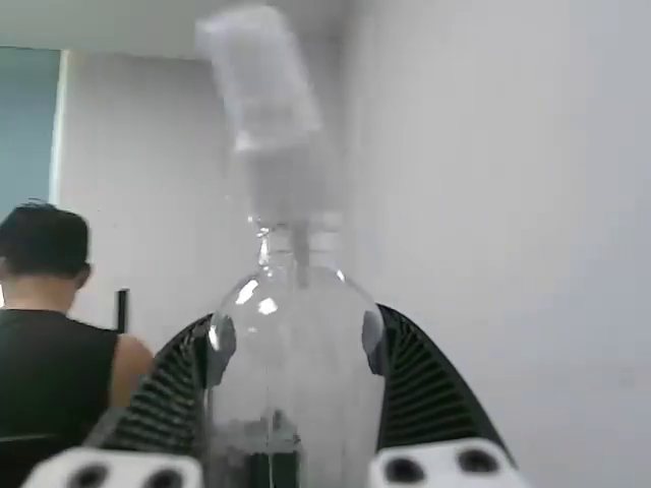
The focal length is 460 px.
the spot at (213, 241) vs the spot at (410, 71) farther = spot at (213, 241)
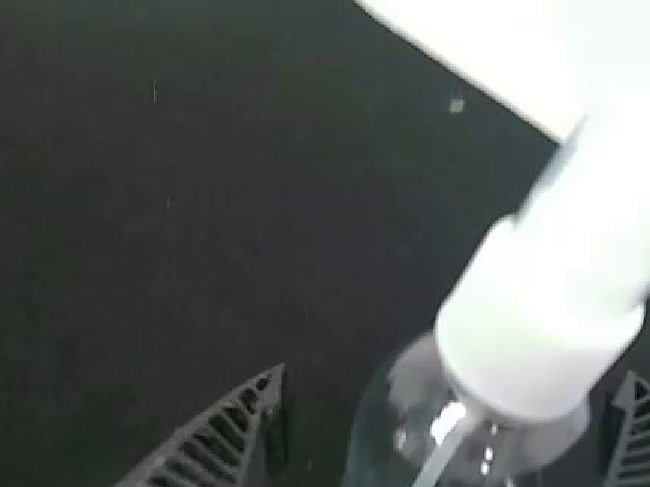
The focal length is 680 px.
the spot at (178, 321) vs the spot at (168, 114) farther = spot at (168, 114)
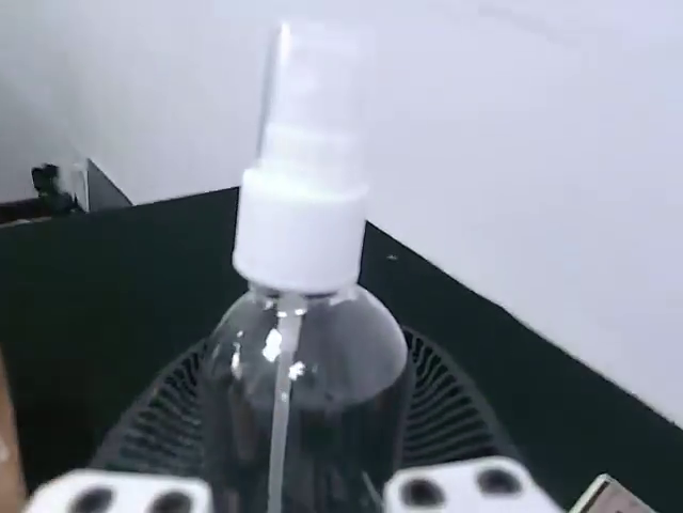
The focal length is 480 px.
the spot at (394, 398) vs the spot at (641, 309) farther = spot at (641, 309)
